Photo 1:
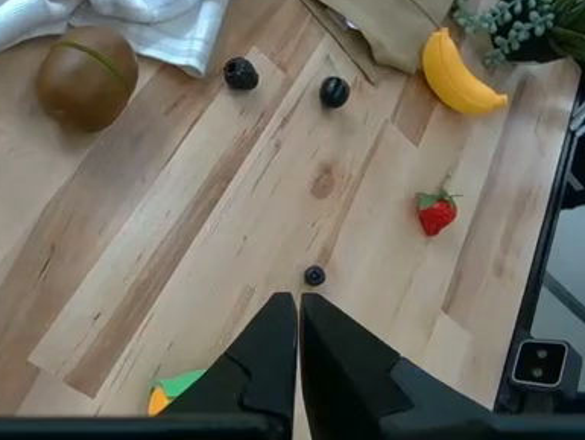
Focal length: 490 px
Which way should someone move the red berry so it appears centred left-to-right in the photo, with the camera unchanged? left
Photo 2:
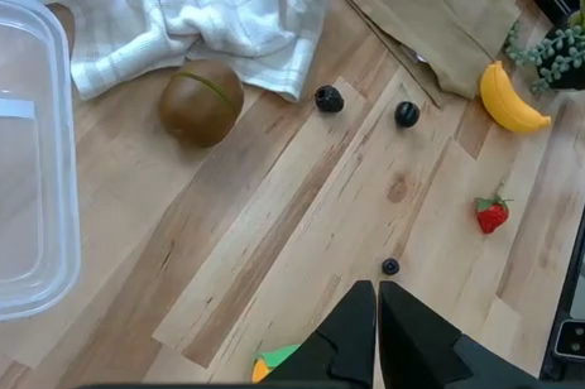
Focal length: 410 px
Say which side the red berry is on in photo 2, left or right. right
